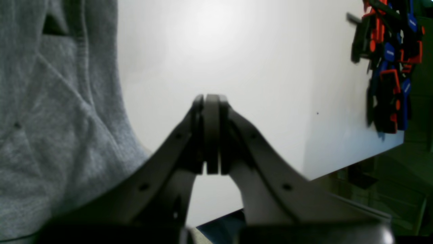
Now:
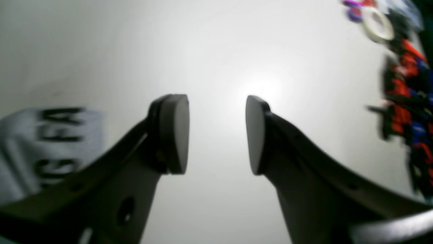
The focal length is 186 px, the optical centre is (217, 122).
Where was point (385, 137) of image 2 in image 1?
[355, 58]
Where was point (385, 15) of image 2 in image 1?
out of view
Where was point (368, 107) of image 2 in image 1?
[348, 17]
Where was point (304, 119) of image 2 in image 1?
[275, 15]
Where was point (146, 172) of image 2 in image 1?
on the gripper
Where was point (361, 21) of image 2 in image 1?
out of view
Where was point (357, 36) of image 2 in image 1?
out of view
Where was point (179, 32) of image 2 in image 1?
out of view
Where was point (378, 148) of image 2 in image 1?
[345, 72]
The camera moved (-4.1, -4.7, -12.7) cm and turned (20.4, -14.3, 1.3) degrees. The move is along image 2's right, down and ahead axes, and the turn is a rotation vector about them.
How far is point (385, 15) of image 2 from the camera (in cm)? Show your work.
In image 1: out of view, so can't triangulate
Depth ≈ 54.2 cm
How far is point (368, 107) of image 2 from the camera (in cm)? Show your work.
In image 1: (348, 17)
Lens distortion: small
Without the rotation = (348, 17) rotated by (-20.4, 14.3, -1.3) degrees = (404, 76)
Shift in x = 404 - 368 = 36 px
Pixels from centre = 404 - 217 = 187 px
Depth = (focal length · move right - pixels from centre · move ahead) / shift = (186 · (-4.1) - 187 · (-12.7)) / 36 = (-762.6 - (-2374.9)) / 36 = 1612.3 / 36 = 44.8 cm
